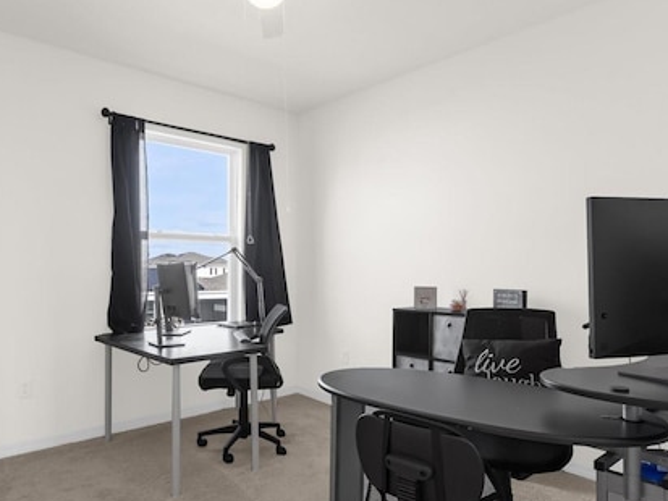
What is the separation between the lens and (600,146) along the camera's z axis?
10.0 feet

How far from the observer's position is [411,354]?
3.72 meters

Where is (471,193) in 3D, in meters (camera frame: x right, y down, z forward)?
(1.00, -0.41, 3.66)

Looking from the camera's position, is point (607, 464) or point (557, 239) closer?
point (607, 464)

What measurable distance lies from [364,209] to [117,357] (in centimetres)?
242

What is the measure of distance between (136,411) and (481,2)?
3802 mm

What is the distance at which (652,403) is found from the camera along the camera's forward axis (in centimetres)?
117

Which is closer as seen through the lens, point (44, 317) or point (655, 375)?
point (655, 375)

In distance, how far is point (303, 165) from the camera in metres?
5.05

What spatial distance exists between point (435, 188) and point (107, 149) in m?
2.57

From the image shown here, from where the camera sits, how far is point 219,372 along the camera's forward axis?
3449 mm

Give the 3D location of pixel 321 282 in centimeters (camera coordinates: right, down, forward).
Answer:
(-13, 32, 481)

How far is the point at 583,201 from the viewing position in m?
3.11

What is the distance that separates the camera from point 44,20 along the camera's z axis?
3.17 metres

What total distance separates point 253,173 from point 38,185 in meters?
1.83

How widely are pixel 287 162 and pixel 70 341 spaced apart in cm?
263

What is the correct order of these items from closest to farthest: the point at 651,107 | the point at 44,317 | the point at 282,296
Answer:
the point at 651,107 < the point at 44,317 < the point at 282,296

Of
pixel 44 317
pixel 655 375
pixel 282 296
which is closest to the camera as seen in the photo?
pixel 655 375

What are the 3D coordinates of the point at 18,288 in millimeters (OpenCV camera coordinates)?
(-2198, 268, 3305)

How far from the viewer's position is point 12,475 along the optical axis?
2.87m

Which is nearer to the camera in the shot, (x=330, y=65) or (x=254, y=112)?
(x=330, y=65)

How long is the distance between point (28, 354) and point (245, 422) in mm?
1595

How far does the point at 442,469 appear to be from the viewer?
1191 millimetres
